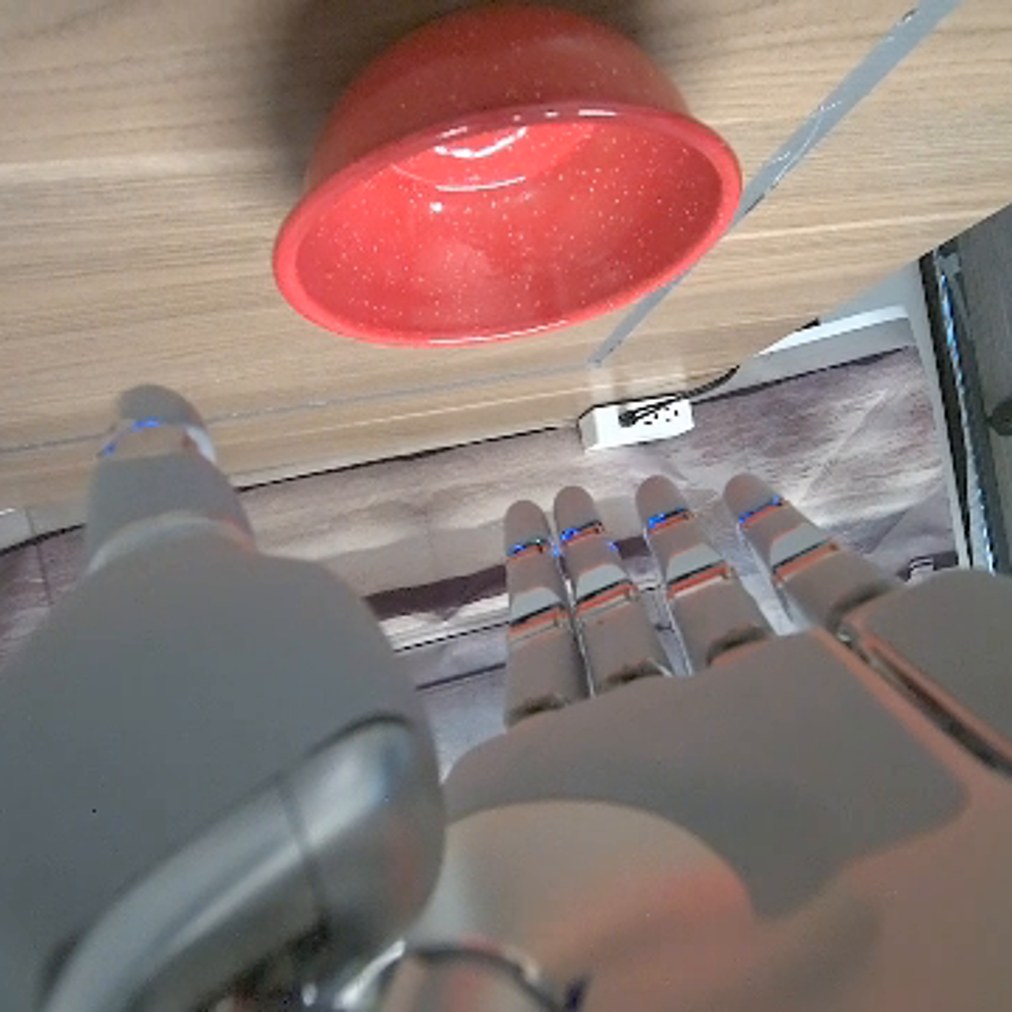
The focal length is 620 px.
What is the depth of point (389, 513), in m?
0.807
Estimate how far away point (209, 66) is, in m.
0.189
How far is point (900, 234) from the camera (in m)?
0.436
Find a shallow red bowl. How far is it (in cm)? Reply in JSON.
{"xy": [504, 178], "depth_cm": 26.7}
